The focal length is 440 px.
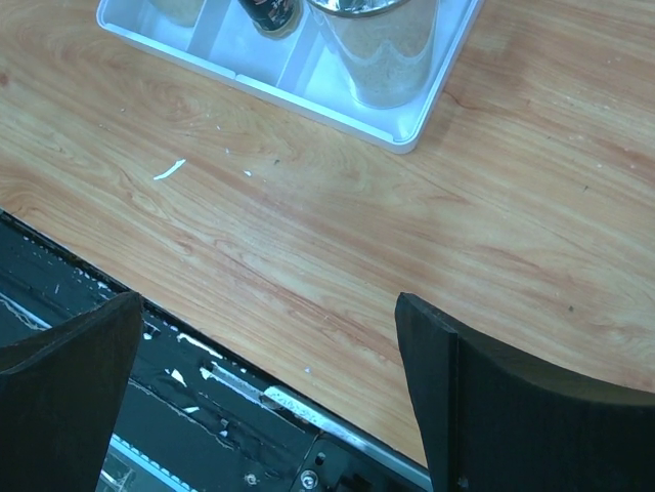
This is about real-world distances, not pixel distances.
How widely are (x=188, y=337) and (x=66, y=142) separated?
0.702 feet

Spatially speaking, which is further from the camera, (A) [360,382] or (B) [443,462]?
(A) [360,382]

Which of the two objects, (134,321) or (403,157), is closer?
(134,321)

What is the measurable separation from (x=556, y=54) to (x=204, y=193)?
0.275 metres

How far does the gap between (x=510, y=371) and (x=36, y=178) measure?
0.445 metres

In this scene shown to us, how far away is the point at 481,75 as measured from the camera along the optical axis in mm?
318

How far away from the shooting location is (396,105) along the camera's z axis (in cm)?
31.7

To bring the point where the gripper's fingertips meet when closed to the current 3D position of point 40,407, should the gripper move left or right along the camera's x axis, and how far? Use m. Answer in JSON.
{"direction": "left", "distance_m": 0.037}

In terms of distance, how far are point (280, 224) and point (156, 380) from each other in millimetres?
178

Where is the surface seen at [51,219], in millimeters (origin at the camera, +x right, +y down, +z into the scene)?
(-260, -25, 388)

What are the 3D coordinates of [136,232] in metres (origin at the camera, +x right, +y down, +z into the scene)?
(-0.168, -0.012, 0.372)

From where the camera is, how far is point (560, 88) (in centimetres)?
31.0

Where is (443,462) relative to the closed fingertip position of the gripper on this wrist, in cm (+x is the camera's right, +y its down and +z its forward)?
(4.8, 3.3, -3.9)

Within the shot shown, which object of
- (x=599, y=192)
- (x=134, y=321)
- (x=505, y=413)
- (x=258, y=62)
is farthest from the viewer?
(x=258, y=62)

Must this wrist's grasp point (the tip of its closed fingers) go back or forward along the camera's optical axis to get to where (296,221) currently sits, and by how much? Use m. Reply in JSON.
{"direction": "forward", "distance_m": 0.197}

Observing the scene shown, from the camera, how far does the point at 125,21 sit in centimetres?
34.8

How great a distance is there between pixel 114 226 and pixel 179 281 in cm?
8.1

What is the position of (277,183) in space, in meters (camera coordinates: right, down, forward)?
(-0.040, -0.049, 0.347)

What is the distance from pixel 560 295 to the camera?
1.027 feet

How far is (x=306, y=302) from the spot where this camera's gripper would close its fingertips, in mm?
199

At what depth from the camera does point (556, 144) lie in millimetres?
311

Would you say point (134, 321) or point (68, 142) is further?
point (68, 142)

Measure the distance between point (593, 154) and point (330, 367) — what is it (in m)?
0.236

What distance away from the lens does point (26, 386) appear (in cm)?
7.8

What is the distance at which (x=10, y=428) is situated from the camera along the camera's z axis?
7.3cm

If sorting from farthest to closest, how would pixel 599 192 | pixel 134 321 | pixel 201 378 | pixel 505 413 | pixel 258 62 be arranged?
1. pixel 201 378
2. pixel 258 62
3. pixel 599 192
4. pixel 134 321
5. pixel 505 413

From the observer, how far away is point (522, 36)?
1.027 ft
